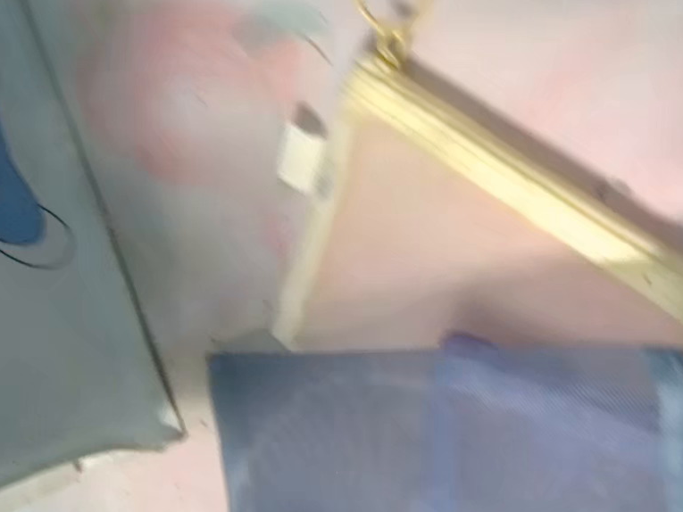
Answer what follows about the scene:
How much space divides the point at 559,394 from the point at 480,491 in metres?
0.044

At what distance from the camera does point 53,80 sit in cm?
35.1

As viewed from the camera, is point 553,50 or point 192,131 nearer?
point 553,50

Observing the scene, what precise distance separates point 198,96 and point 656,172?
7.55 inches

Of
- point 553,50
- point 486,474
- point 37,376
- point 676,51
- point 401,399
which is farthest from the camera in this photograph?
point 37,376

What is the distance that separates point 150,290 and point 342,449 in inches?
5.64

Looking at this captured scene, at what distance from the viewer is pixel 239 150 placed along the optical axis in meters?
0.260

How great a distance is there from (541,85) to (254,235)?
0.138 meters

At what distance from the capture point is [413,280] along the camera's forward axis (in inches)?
8.25

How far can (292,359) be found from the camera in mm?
257

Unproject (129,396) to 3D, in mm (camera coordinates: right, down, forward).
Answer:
(-108, 70, 331)

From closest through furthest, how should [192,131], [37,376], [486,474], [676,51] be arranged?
1. [676,51]
2. [486,474]
3. [192,131]
4. [37,376]

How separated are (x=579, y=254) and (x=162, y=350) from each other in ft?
0.764

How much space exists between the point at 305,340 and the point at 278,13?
0.118m

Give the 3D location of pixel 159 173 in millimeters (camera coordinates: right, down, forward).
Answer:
(-83, -35, 303)

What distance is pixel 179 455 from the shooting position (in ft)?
1.119

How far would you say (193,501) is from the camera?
340mm

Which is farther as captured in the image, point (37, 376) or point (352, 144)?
point (37, 376)

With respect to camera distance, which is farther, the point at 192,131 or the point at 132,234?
the point at 132,234

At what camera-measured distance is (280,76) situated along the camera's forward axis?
0.236 metres

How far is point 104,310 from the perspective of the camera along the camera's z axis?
0.339 m

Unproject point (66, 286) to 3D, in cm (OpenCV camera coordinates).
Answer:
(-13.7, 1.6, 33.1)

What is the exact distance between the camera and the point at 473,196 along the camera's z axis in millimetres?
188
